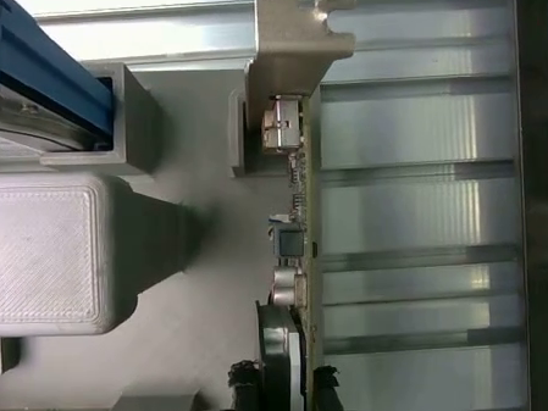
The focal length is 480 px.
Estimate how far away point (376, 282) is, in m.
0.226
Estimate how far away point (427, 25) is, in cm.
22.0
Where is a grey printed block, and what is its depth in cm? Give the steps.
Location: (40, 255)
Opposite edges: (76, 171), (81, 335)
Apparent size = √((81 - 76)² + (335 - 171)²) = 164 px
Actual size ≈ 2.8 cm
Depth = focal length · actual size / apparent size = 480 · 2.8 / 164 = 8.2 cm
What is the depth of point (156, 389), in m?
0.223
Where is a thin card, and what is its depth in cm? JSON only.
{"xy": [291, 243], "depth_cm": 15.0}
